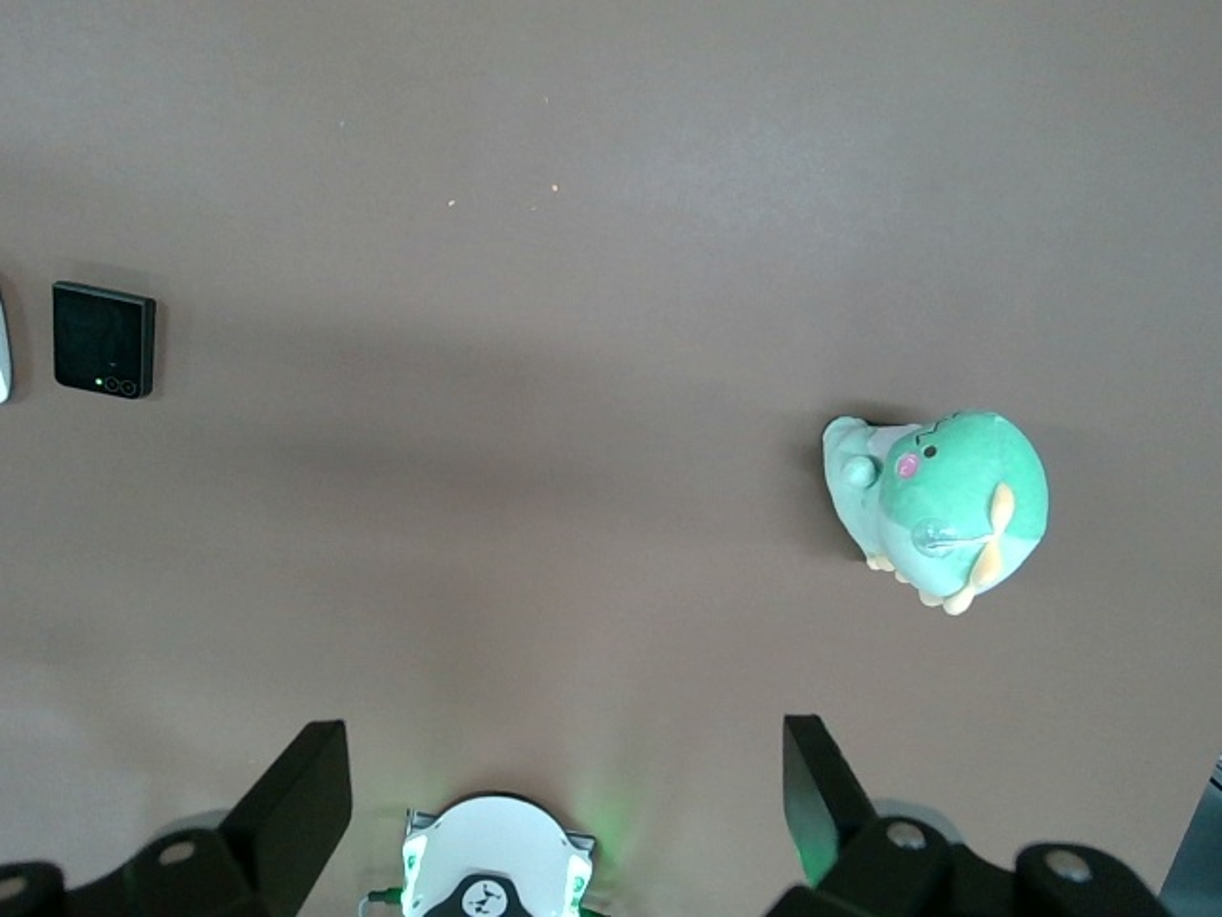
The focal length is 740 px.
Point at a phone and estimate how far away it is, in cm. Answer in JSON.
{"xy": [102, 339], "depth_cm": 59.0}
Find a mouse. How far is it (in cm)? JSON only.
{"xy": [6, 363], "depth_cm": 60.5}
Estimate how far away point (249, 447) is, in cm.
63.0
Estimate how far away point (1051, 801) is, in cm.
71.8
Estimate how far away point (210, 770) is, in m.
0.727
